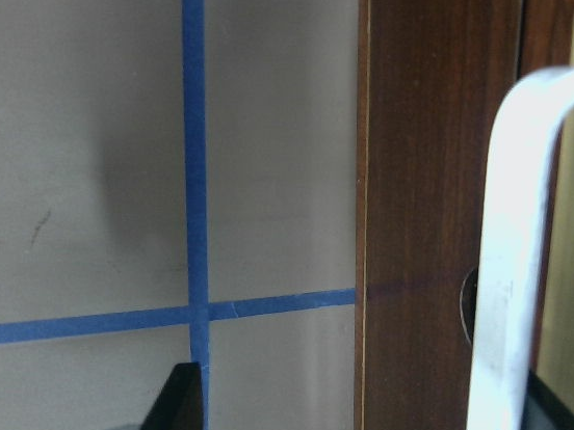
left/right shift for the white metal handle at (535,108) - 4.1 centimeters to the right
